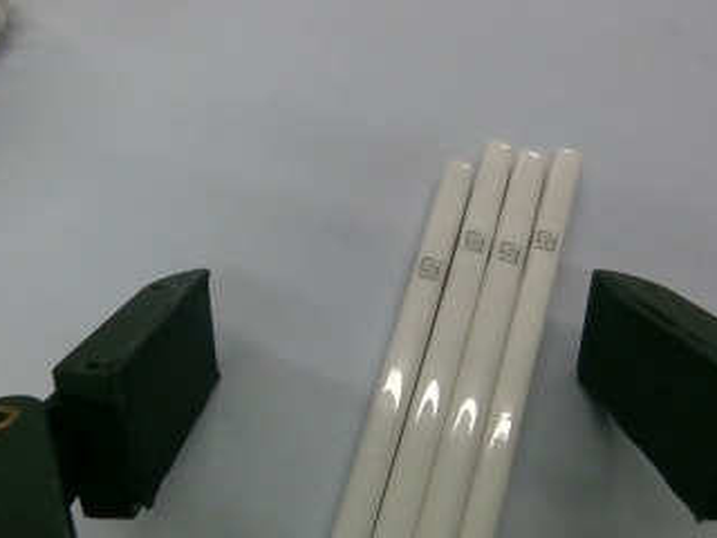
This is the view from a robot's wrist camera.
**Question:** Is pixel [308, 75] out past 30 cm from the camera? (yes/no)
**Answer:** no

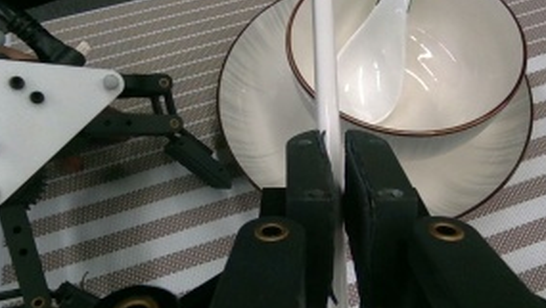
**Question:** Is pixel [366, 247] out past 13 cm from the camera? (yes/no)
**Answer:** no

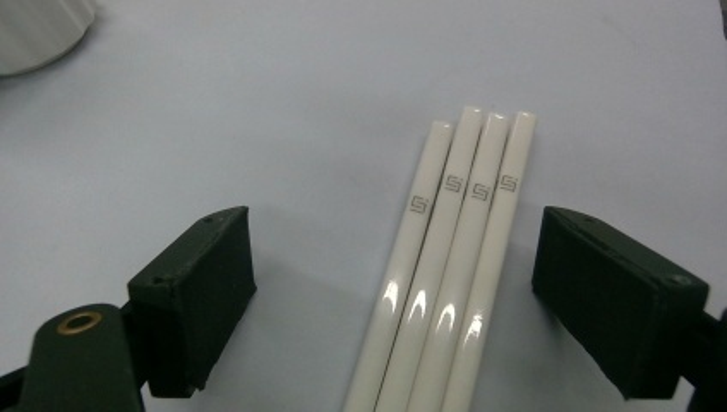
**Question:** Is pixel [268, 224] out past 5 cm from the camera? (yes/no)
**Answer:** yes

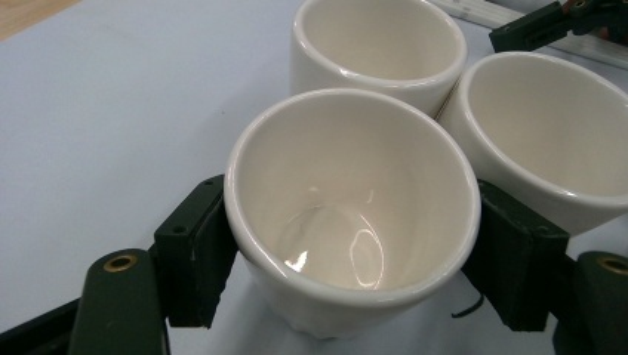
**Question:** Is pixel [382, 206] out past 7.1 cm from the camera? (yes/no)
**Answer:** yes

